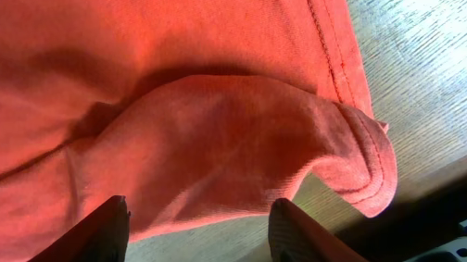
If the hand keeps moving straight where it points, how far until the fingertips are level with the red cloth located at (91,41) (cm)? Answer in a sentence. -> Moving straight along its axis, the tool tip reaches the level of the red cloth located at (91,41) after 7.1 centimeters.
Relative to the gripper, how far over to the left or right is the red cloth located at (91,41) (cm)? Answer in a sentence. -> Relative to the jaws, the side-to-side position of the red cloth located at (91,41) is 5.2 centimeters to the left.
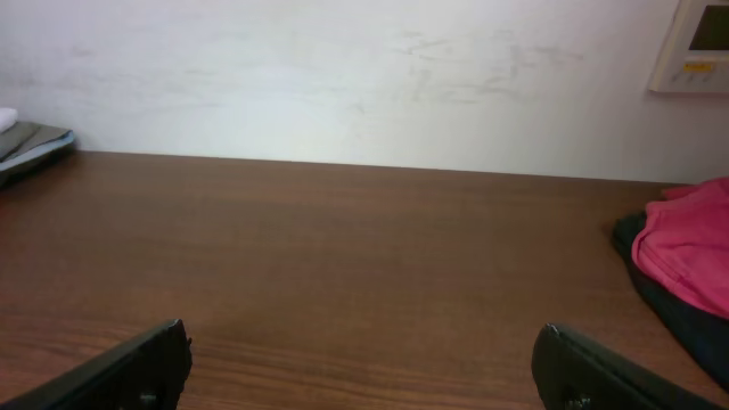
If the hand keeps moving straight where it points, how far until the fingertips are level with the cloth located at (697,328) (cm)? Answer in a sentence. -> Moving straight along its axis, the tool tip reaches the level of the cloth located at (697,328) after 17.0 centimeters.
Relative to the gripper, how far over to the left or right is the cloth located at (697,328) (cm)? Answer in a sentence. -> Relative to the jaws, the side-to-side position of the cloth located at (697,328) is 28.5 centimeters to the right.
